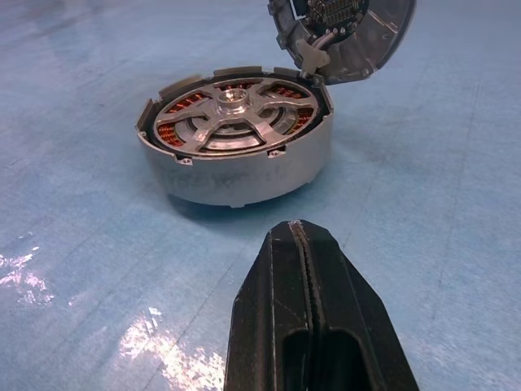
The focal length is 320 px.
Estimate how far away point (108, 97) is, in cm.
27.5
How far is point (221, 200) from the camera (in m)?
0.134
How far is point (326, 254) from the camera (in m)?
0.076
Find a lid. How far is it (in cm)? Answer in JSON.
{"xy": [340, 41], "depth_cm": 15.7}
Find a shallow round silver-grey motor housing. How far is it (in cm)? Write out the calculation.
Pixel: (238, 138)
Endpoints: (147, 159), (332, 112)
Size in pixels = √((332 - 147)² + (159 - 112)²) = 191 px
Actual size ≈ 9.4 cm
Depth = focal length × actual size / size in pixels = 320 × 9.4 / 191 = 15.7 cm
